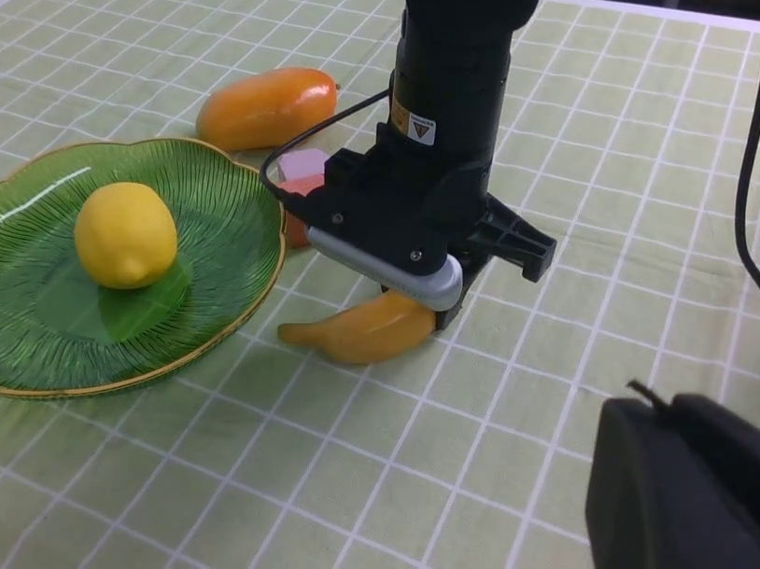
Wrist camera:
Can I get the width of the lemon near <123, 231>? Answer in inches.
Roughly 2.6 inches.
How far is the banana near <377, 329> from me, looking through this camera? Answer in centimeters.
About 49.8 centimeters.
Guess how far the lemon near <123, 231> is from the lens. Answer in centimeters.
The camera is 53.7 centimeters from the lemon near <123, 231>.
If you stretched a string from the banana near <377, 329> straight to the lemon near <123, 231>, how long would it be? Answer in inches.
Estimated: 6.9 inches.
